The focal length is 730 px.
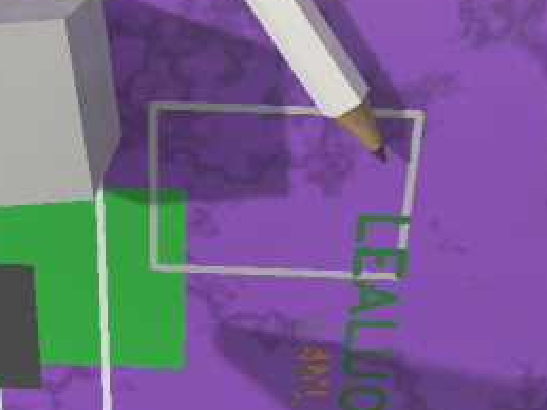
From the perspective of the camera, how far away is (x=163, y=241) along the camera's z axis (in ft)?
0.516

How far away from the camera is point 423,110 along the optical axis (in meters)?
0.147

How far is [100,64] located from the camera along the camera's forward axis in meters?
0.130

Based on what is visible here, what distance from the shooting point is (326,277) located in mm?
163

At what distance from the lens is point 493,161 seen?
15.2 cm

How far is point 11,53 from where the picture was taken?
4.25 inches

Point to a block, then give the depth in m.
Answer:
[3, 98], 0.111 m

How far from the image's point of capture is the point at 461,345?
0.564ft
